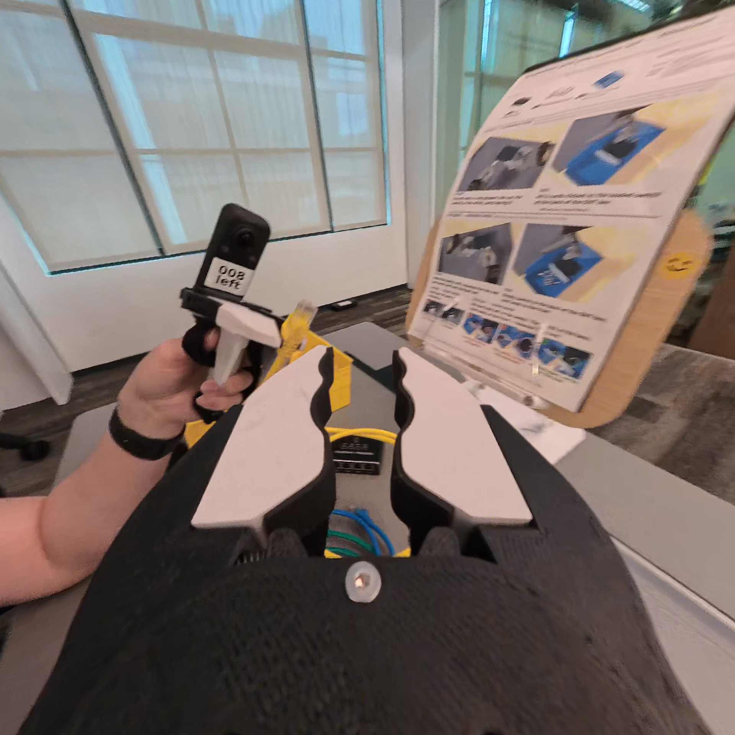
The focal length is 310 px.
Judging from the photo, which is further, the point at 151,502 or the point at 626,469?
the point at 626,469

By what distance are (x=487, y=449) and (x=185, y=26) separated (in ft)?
10.91

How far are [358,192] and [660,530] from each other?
11.456 feet

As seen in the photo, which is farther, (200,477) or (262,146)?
(262,146)

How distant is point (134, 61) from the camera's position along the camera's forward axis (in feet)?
6.62

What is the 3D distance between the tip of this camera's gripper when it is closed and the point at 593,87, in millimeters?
467

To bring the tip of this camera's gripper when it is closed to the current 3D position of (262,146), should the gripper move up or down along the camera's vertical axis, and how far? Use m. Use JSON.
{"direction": "up", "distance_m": 1.839}

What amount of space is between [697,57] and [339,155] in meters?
3.23

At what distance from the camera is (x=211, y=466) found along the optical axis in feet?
0.24

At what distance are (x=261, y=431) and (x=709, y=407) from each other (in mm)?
2303

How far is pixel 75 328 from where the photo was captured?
2.29 metres

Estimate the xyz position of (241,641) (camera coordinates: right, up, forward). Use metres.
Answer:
(-0.018, -0.039, 0.044)

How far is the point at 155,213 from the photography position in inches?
92.63

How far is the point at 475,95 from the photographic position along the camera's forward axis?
11.601 ft

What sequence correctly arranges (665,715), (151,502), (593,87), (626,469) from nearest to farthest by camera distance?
1. (665,715)
2. (151,502)
3. (593,87)
4. (626,469)

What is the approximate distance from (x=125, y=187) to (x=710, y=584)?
3.20 meters

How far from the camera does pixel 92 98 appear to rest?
1.98 m

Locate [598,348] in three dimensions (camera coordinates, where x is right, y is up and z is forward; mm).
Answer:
(245, 20, 326)

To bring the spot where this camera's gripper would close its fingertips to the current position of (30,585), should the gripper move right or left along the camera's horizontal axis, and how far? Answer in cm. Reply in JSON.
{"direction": "left", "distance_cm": 35.2}

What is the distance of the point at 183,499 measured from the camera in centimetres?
6.7

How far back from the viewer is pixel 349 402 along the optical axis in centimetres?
62.1

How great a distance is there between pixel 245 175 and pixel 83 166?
1.06m

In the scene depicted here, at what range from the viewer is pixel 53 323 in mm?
2208

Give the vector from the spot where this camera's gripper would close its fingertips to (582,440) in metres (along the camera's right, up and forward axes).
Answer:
(0.343, -0.122, 0.344)

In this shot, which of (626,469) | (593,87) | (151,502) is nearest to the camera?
(151,502)

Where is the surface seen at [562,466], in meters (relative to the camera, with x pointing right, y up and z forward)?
(0.284, -0.144, 0.449)

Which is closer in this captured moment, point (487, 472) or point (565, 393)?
point (487, 472)
